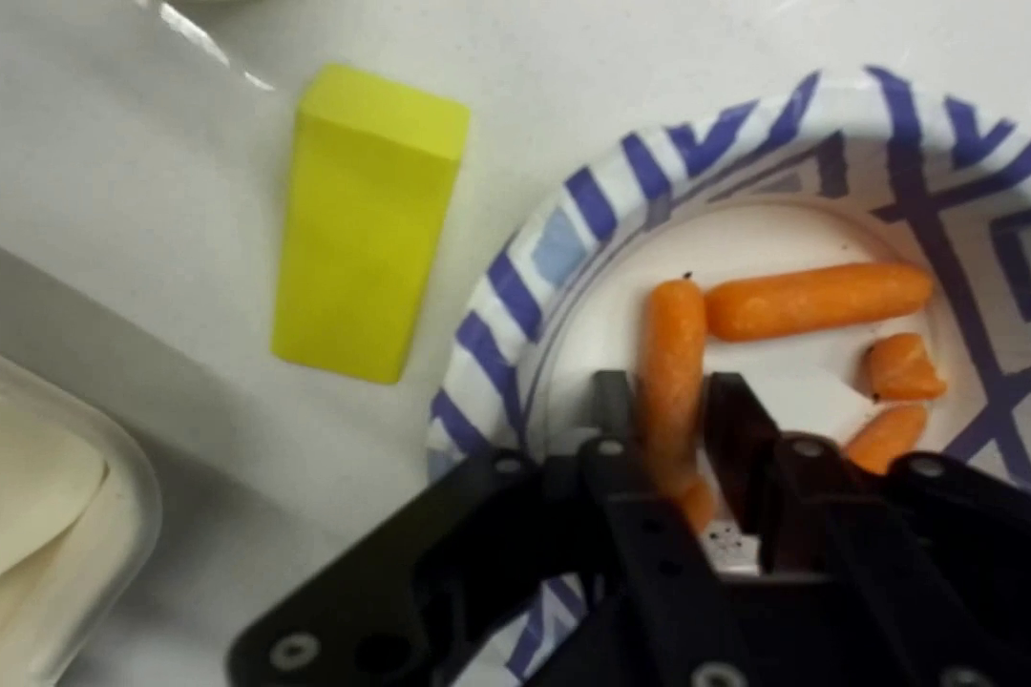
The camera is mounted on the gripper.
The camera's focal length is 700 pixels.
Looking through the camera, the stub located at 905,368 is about 16.6 centimeters away.
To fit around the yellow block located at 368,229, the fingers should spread 3.0 centimeters.
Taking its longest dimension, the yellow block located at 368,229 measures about 6.3 centimeters.
